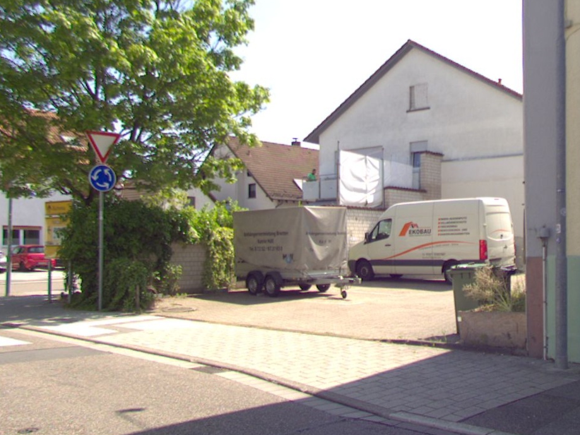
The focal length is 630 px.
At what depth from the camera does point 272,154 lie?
5425cm

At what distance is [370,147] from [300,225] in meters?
14.3

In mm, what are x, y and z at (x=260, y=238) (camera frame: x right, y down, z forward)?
(-765, 554, 17623)

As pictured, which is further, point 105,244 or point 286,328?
point 105,244

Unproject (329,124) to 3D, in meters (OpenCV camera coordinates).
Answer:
(2.05, -4.48, 31.42)

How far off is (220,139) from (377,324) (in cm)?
762

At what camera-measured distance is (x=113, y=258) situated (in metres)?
16.2

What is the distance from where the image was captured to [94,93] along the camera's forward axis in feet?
59.4

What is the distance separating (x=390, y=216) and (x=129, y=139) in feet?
27.2

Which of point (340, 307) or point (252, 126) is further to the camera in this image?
point (252, 126)

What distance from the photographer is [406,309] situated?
1385 centimetres

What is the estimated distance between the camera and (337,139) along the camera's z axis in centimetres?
3130

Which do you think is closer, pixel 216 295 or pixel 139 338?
pixel 139 338

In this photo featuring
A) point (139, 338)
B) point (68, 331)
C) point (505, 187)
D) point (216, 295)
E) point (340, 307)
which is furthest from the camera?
point (505, 187)

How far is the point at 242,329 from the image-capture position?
11.6 m

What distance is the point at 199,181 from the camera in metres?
16.0

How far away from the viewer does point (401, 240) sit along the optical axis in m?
20.1

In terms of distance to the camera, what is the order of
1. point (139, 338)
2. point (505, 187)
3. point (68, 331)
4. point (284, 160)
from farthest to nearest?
point (284, 160)
point (505, 187)
point (68, 331)
point (139, 338)

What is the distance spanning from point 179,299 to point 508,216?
1004 centimetres

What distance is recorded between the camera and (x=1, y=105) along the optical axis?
47.3 ft

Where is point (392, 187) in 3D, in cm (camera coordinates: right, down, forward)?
(417, -120, 2513)

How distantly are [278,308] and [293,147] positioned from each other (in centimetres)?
4364

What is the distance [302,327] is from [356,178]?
12.7 meters
